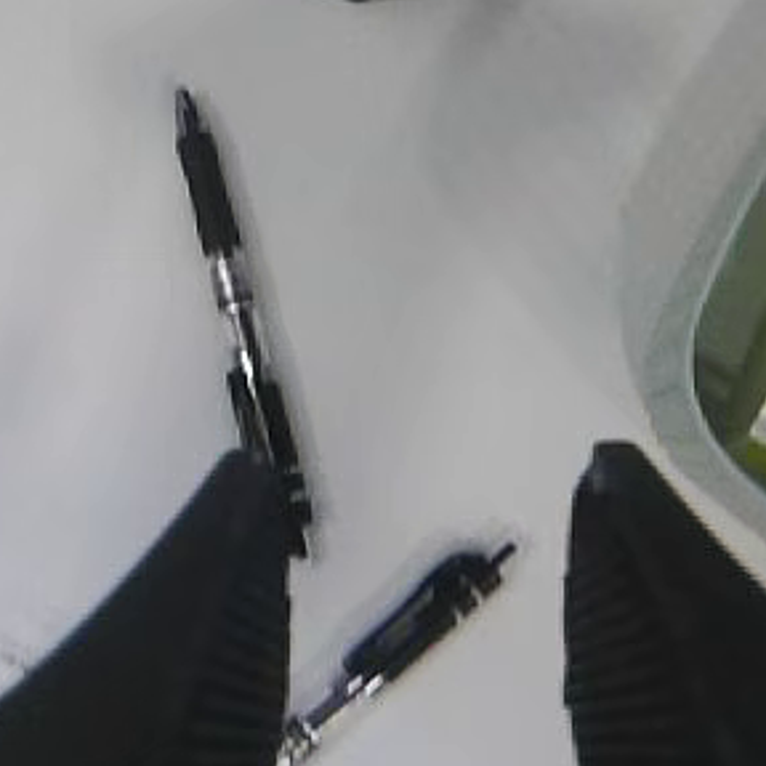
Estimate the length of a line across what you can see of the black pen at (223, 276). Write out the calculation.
Physical size ≈ 14.2 cm
Edge pixels: (175, 95), (299, 558)
Size in the image = √((299 - 175)² + (558 - 95)²) = 479 px
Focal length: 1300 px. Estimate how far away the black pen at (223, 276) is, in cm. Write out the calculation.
Distance from the camera = focal length · physical size / size in the image = 1300 · 14.2 / 479 = 38.5 cm
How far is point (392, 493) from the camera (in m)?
0.380
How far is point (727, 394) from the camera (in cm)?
39.3
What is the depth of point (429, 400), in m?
0.387
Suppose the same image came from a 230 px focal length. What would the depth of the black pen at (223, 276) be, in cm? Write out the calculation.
Distance from the camera = focal length · physical size / size in the image = 230 · 14.2 / 479 = 6.8 cm
